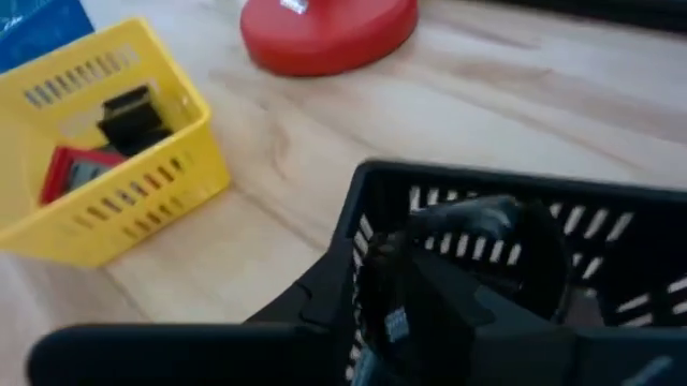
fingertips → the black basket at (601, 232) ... 3.1 in.
